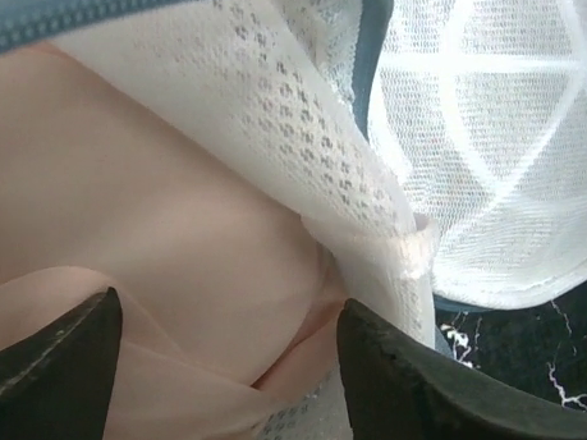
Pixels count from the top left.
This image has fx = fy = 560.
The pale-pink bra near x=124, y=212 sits 13.7 centimetres from the camera.
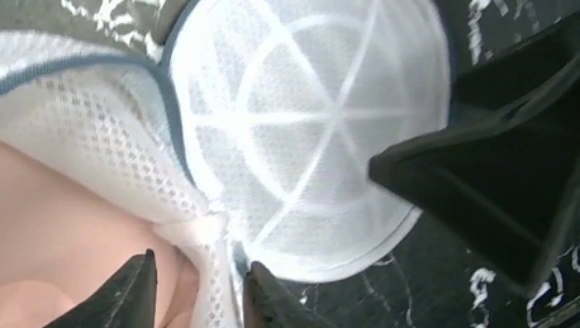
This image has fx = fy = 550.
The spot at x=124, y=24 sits 23.8 centimetres from the camera.
